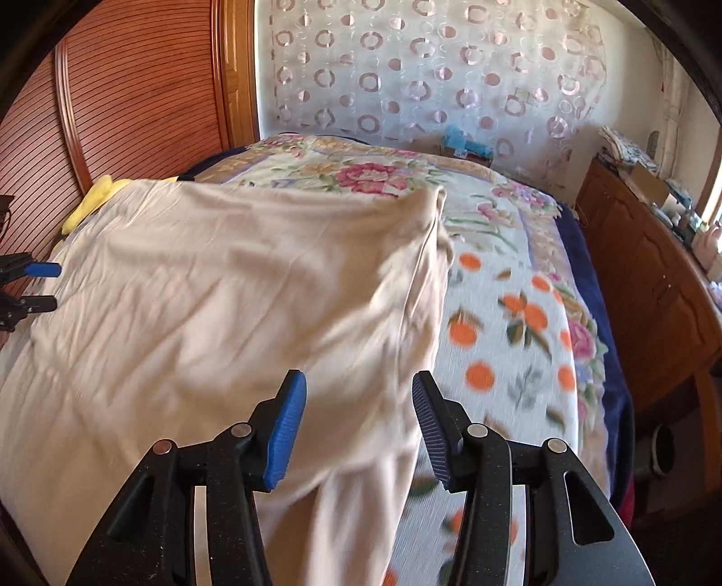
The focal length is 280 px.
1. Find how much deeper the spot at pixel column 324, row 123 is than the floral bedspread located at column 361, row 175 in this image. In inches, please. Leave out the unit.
29.2
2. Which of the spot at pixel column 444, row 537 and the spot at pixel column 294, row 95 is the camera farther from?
spot at pixel column 294, row 95
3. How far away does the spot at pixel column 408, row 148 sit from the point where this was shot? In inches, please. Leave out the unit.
64.3
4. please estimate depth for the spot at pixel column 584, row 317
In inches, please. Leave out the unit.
22.5
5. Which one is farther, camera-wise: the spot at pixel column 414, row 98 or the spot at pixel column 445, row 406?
spot at pixel column 414, row 98
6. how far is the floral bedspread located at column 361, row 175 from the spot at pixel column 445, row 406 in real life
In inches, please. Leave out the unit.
38.1
